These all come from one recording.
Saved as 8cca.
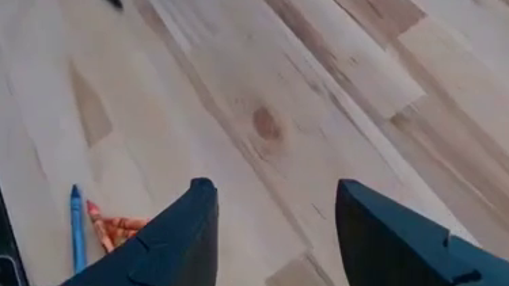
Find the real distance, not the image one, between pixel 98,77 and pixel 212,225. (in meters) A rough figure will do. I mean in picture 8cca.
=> 0.38
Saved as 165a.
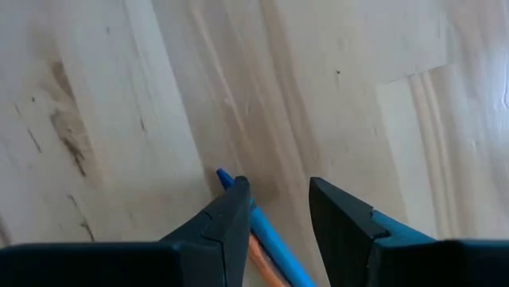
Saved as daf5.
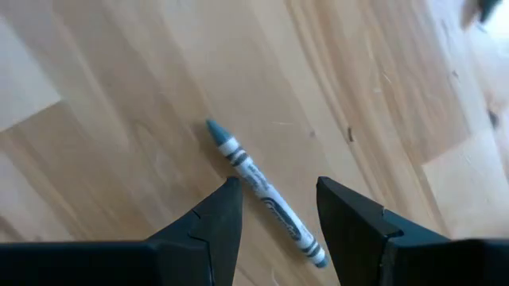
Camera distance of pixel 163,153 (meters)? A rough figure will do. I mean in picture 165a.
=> 0.12
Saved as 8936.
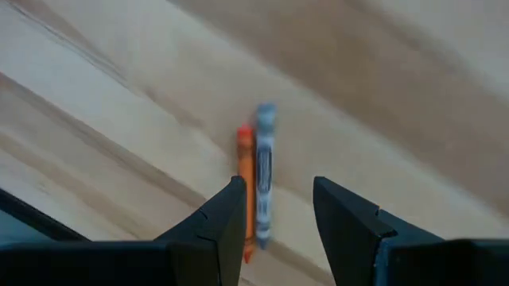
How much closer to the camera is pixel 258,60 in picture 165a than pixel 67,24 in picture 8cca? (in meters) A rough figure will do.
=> 0.36
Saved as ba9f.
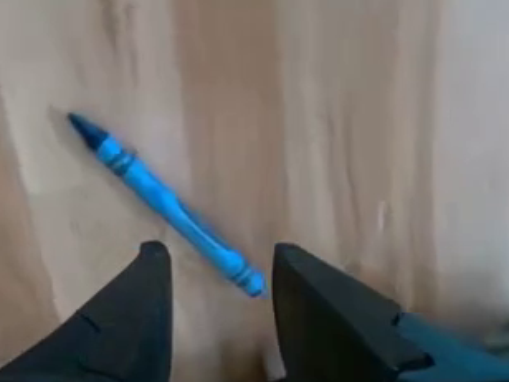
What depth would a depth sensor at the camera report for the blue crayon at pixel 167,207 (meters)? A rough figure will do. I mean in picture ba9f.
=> 0.18
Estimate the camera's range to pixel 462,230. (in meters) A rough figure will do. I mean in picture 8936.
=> 0.14
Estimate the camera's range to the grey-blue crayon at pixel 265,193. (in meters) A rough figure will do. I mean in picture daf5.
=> 0.12
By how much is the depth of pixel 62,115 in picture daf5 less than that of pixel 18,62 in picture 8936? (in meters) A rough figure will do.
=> 0.04
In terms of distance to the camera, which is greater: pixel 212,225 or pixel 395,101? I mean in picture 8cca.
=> pixel 395,101
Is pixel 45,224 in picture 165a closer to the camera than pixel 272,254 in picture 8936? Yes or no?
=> Yes.
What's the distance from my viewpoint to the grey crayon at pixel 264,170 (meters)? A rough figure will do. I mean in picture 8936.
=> 0.14
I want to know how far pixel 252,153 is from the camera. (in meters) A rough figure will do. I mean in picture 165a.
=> 0.12
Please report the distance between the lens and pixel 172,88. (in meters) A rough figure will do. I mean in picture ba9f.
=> 0.17
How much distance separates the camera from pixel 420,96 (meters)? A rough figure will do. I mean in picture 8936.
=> 0.12
